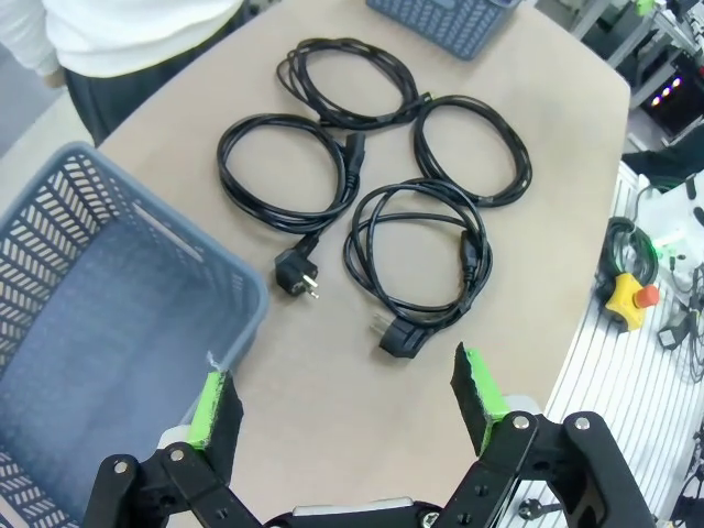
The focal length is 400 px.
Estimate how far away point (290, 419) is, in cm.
34.9
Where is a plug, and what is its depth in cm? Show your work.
Position in the image: (404, 338)
Endpoints: (393, 356), (405, 320)
Size in the image = sqrt((405 - 393)^2 + (356 - 320)^2) = 38 px
True size: about 3.5 cm
Depth = focal length * true size / size in the image = 400 * 3.5 / 38 = 36.8 cm
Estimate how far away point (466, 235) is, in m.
0.428
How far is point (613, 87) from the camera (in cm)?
63.0
